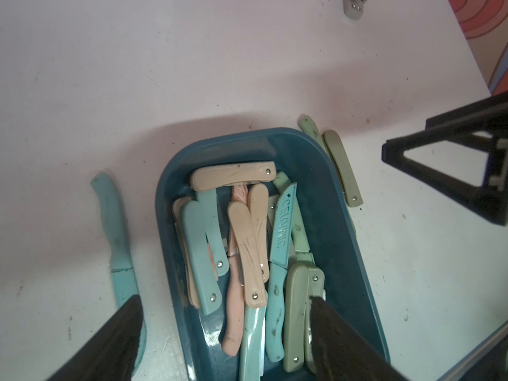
| measured fingertip distance to the teal sheathed knife located at (x=282, y=225) | 14.7 centimeters |
| the pink sheath located at (x=236, y=304) left-right offset from the gripper axis | right: 1.3 centimeters |
| the pink sheath located at (x=236, y=304) forward separation from the jaw tips along the approach axis | 7.6 centimeters |
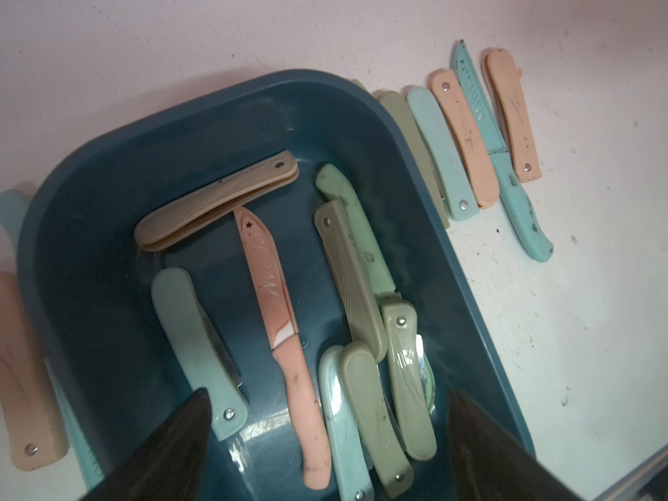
| measured fingertip distance to the pink knife located at (x=255, y=237) | 10.2 centimeters |
| the light teal knife located at (x=537, y=244) left-right offset from the gripper axis | right: 15.9 centimeters |
| the light teal knife located at (x=537, y=244) forward separation from the jaw tips along the approach axis | 12.5 centimeters |
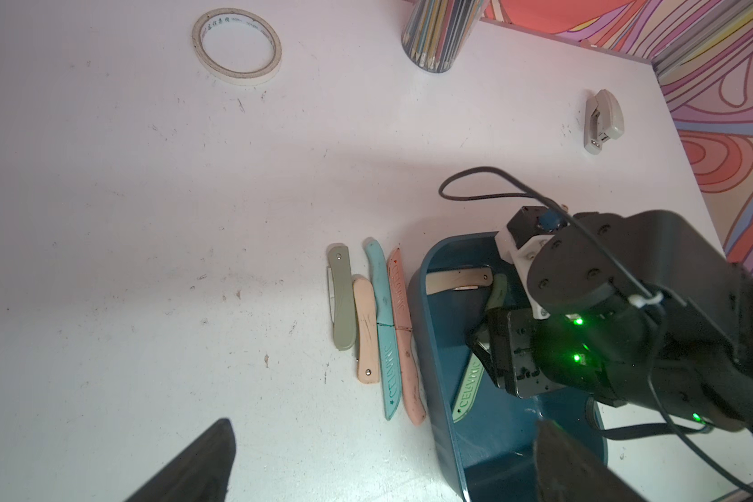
| measured fingertip distance to the tape roll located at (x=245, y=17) | 43.7 centimeters |
| the green knife left-right offset from the gripper axis | right: 9.3 centimeters |
| the green knife forward separation from the jaw tips along the approach axis | 16.6 centimeters |
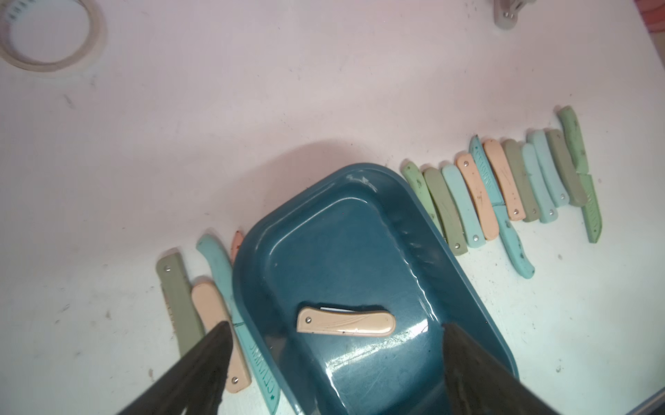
| measured fingertip distance to the tan fruit knife located at (x=324, y=320) | 14.3 centimeters |
| the tape roll left-right offset from the gripper axis | left: 25.4 centimeters |
| the tape roll forward separation from the jaw tips along the approach axis | 19.5 centimeters |
